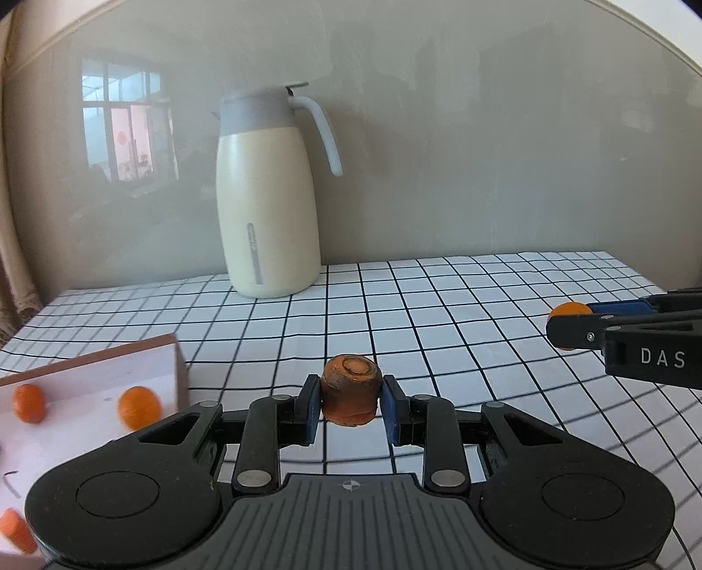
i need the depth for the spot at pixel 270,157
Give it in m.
Estimated at 0.366 m.
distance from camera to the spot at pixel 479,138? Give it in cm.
That's 46.8 cm.
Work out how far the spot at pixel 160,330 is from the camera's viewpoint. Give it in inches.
I'd estimate 14.7 in.
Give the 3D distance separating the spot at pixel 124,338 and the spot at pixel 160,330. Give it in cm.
About 5.5 cm.
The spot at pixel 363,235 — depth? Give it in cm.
It's roughly 52.7 cm from the lens.
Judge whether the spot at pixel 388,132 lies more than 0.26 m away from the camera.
yes
